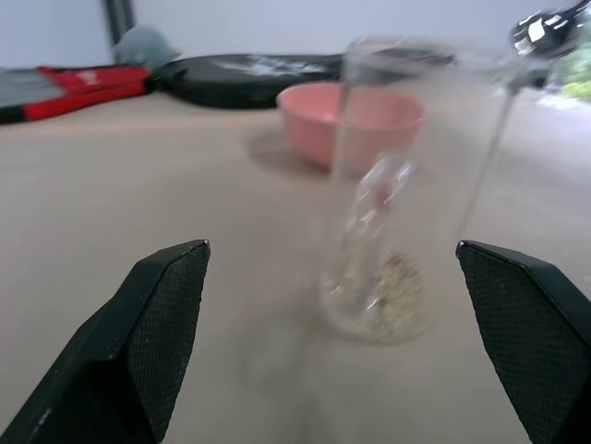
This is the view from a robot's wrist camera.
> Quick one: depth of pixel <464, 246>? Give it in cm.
10.1 cm.
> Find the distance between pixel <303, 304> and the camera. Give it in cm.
19.2 cm.
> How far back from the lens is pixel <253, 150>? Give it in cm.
35.8 cm.
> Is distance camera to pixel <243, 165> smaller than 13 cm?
No.
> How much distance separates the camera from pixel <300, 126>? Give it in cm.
28.1 cm.
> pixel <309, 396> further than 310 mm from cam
No.
